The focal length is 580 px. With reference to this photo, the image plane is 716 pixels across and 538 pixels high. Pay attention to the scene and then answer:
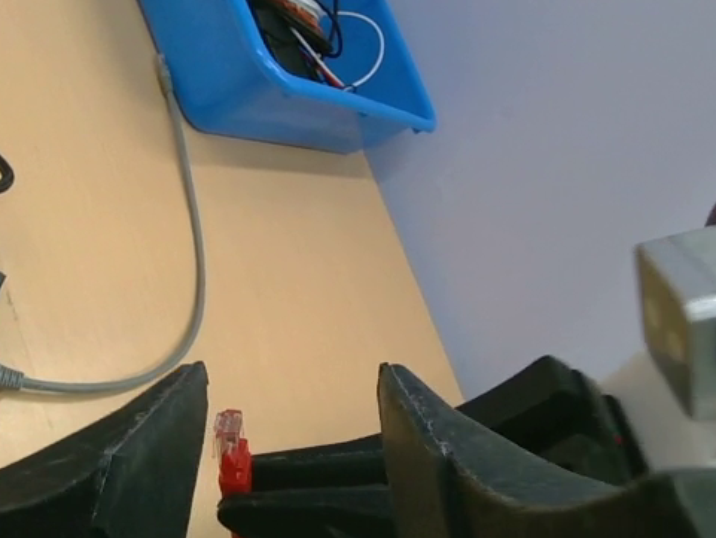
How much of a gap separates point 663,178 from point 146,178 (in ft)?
1.93

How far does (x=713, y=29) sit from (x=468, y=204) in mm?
330

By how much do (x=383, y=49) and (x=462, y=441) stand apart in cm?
79.2

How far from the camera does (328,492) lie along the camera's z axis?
0.19 m

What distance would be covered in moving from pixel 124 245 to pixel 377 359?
0.33 meters

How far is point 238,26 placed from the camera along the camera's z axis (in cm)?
48.3

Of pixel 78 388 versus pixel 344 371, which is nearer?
pixel 78 388

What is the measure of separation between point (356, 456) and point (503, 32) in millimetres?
732

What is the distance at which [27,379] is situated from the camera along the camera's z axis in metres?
0.32

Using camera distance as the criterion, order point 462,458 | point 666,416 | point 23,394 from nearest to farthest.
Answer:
point 462,458, point 666,416, point 23,394

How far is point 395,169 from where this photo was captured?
874 millimetres

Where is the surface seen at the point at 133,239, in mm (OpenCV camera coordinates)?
(-178, -24, 451)

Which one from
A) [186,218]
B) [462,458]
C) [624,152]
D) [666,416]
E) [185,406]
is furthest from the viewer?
[624,152]

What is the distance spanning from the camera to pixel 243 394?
0.48 metres

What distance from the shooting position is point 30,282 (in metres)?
0.36

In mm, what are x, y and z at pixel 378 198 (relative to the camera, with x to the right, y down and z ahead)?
(29, -100, 858)

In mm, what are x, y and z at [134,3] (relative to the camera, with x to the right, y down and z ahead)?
(-221, -261, 575)

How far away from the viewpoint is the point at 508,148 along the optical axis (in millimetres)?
801

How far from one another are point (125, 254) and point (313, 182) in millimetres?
321

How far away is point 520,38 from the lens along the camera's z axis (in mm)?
791

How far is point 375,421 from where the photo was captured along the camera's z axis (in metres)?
0.62

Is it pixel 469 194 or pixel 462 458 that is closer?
pixel 462 458

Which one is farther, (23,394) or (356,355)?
(356,355)
